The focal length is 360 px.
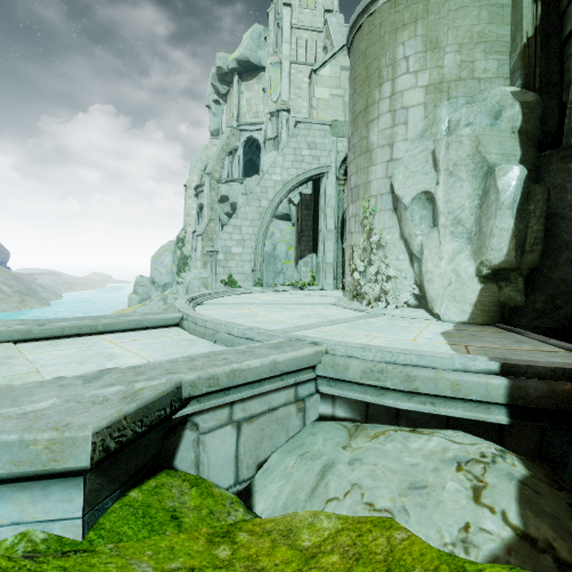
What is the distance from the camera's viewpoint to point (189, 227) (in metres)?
44.7

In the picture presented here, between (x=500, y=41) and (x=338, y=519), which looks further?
(x=500, y=41)

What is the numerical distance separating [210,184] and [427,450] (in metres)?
38.3

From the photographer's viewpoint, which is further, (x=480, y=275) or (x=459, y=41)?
(x=459, y=41)

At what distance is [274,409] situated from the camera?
3.91 metres

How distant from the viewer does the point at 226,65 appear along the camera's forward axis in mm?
41113

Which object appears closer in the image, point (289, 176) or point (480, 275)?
point (480, 275)

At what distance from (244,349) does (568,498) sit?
122 inches

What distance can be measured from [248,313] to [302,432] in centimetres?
420

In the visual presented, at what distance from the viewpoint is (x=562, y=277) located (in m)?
6.30

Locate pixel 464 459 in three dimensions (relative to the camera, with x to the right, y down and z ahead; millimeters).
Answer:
(1505, 1447, 3057)

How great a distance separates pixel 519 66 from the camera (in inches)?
270

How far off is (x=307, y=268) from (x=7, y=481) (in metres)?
18.5

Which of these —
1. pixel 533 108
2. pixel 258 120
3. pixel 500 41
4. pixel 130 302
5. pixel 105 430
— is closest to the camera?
pixel 105 430

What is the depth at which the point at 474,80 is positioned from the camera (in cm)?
720

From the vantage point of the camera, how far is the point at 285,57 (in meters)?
34.3

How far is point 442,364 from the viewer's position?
3.62 m

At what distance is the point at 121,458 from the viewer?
8.65 feet

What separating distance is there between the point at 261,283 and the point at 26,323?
35.3 feet

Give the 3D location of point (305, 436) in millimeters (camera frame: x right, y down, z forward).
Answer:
(230, 1599, 4002)

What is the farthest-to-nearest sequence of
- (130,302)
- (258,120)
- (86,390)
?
(130,302), (258,120), (86,390)

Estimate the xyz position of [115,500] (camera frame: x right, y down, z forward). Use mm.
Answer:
(-1123, 1421, 2613)

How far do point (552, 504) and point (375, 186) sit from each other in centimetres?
723
